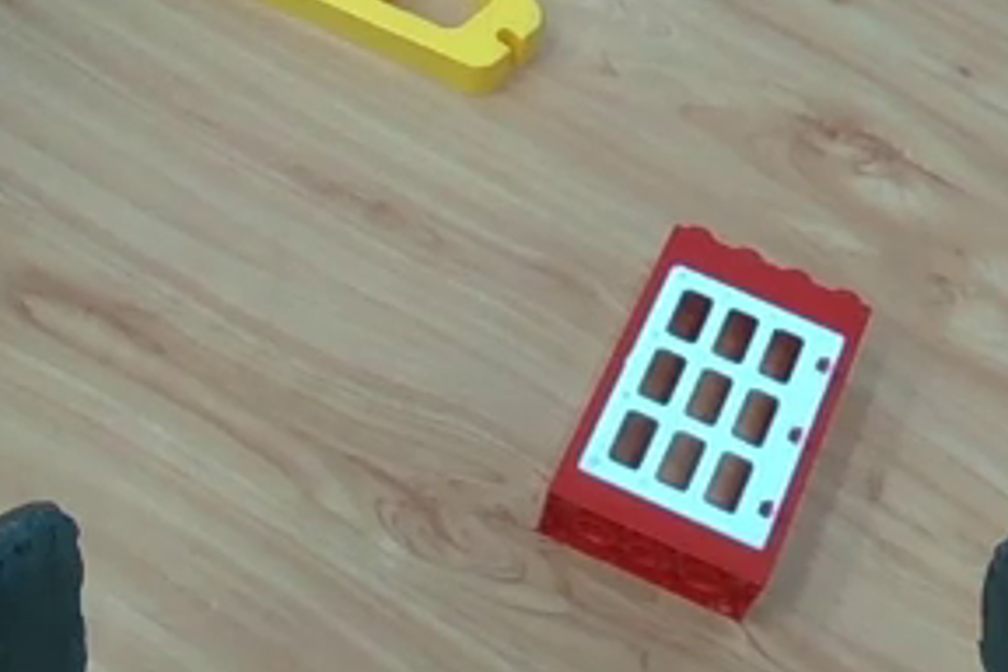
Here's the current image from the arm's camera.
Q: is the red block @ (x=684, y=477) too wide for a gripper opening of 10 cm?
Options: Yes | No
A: No
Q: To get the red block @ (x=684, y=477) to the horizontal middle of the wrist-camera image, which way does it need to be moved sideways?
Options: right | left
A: left
